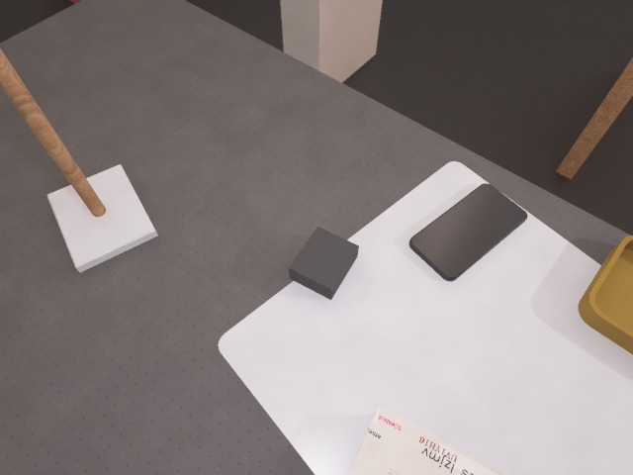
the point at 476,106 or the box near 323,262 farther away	point at 476,106
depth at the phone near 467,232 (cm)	54.8
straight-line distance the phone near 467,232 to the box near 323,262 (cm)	18.0
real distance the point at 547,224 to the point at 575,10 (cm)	219.6
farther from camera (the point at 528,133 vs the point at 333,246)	point at 528,133
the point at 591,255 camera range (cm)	54.1
